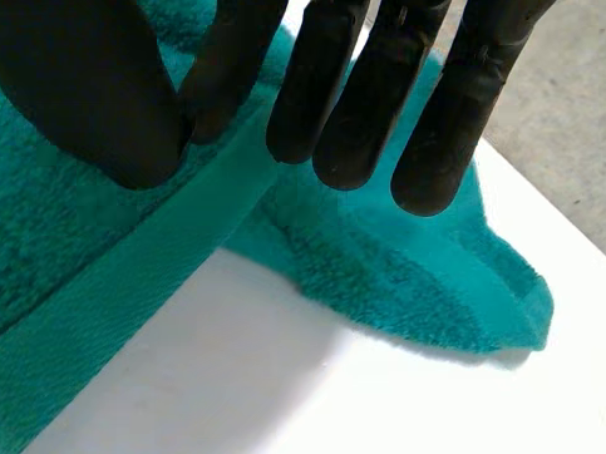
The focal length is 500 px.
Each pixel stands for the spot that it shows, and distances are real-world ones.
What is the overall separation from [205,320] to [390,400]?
6.3 cm

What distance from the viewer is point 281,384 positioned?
12.9 cm

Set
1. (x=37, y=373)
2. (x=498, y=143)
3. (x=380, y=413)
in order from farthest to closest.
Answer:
(x=498, y=143) → (x=380, y=413) → (x=37, y=373)

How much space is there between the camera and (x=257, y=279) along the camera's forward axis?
0.491 feet

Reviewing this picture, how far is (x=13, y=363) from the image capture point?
0.09 meters

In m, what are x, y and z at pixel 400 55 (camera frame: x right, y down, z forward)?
(0.024, -0.042, 0.122)

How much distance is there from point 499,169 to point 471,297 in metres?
0.34

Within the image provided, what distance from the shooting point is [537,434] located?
0.19 m

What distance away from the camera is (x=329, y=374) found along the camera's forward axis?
142mm

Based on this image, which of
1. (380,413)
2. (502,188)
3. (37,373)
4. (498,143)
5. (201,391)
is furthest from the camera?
(498,143)

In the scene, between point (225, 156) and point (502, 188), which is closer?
point (225, 156)

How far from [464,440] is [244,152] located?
0.11 meters

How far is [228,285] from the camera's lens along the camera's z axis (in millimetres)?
140

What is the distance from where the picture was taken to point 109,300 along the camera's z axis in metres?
0.11

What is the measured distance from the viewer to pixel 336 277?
0.16 meters

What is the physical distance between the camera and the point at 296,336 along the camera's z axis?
0.14m

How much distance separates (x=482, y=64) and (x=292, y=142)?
0.05 m

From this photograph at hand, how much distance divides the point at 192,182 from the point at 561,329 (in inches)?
9.18

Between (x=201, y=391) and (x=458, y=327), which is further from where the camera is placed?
(x=458, y=327)

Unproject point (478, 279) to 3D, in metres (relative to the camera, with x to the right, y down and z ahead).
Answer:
(0.064, 0.019, 0.185)

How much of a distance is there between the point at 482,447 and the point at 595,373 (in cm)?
13.8

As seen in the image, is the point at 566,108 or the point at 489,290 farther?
the point at 566,108

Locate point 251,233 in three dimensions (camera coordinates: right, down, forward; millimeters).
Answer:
(-16, 2, 152)
